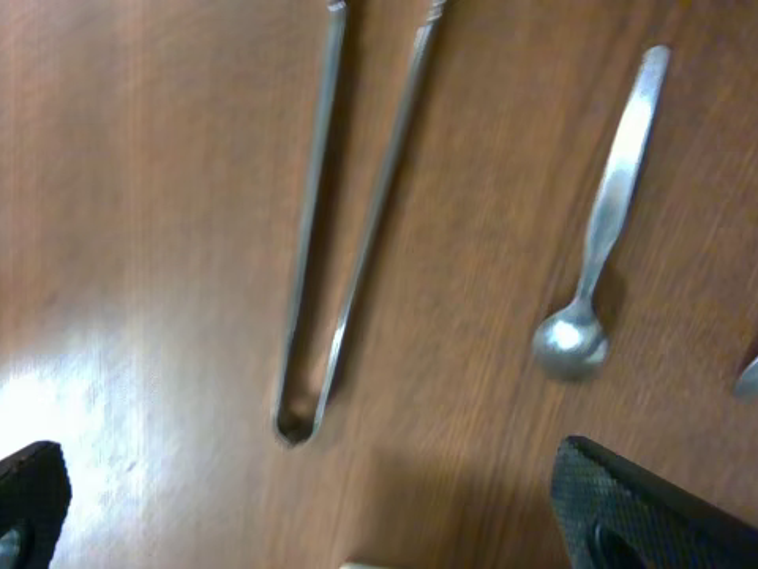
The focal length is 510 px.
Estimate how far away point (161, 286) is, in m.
0.231
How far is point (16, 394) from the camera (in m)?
0.255
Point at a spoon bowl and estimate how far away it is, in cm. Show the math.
Pixel: (570, 339)
Edge pixels: (540, 364), (600, 326)
Size in the image = sqrt((600 - 540)**2 + (364 - 326)**2) = 71 px
Actual size ~ 3.0 cm
Depth = focal length * actual size / size in the image = 510 * 3.0 / 71 = 21.5 cm
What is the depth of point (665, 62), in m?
0.187
